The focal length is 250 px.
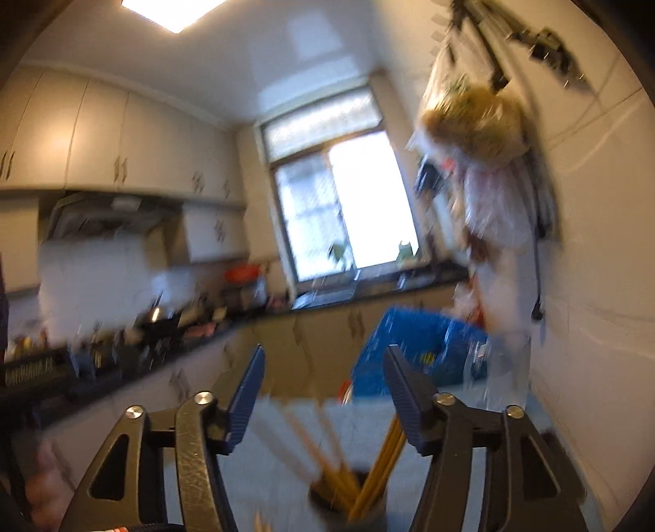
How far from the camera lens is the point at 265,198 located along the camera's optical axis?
2.14 metres

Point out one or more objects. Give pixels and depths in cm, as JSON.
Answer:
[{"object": "blue bag", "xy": [413, 348], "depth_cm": 74.2}]

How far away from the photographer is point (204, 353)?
1228 mm

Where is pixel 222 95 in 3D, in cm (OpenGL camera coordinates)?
(-82.4, 153.2, -151.1)

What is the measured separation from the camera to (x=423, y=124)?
1.411ft

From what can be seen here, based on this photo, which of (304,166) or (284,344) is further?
(304,166)

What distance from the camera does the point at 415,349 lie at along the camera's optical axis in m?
0.74

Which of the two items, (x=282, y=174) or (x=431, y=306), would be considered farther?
(x=282, y=174)

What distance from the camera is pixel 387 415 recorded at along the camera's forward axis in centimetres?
43.9

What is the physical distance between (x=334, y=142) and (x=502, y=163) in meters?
1.89

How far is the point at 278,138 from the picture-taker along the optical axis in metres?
2.16

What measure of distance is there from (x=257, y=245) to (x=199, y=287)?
0.64 metres

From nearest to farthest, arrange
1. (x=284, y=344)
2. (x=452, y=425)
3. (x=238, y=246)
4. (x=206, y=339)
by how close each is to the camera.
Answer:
(x=452, y=425)
(x=206, y=339)
(x=284, y=344)
(x=238, y=246)

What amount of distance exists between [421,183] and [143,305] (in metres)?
2.00

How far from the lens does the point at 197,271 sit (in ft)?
6.36

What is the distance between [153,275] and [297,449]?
1665mm

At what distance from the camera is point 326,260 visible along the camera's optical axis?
2.19 meters

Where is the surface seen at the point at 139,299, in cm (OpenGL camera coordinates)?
(-123.5, -11.5, -136.8)
